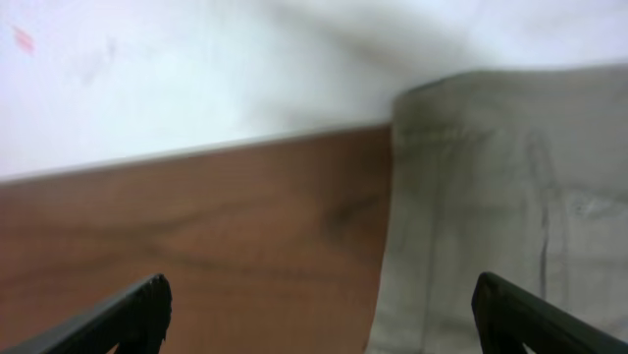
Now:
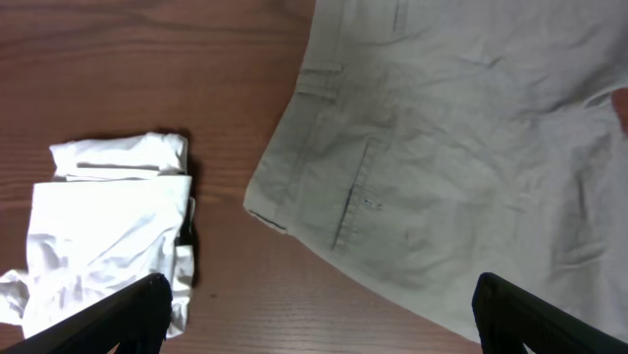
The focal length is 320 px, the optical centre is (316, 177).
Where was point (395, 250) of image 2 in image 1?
out of view
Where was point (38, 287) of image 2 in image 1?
out of view
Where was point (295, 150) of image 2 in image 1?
out of view
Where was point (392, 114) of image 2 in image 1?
out of view
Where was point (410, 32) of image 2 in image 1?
[566, 289]
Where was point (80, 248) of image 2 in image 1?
out of view
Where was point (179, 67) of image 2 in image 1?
[191, 328]
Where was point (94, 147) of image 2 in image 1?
out of view
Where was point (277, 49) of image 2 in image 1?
[329, 309]
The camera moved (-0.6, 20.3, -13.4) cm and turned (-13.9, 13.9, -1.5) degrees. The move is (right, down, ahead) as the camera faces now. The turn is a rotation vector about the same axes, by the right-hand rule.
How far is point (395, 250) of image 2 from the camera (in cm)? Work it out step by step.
Same point in image 1: out of view, so can't triangulate
Depth by eye ≈ 35.2 cm
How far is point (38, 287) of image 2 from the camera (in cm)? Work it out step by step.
Same point in image 1: out of view, so can't triangulate
Depth by eye ≈ 32.1 cm
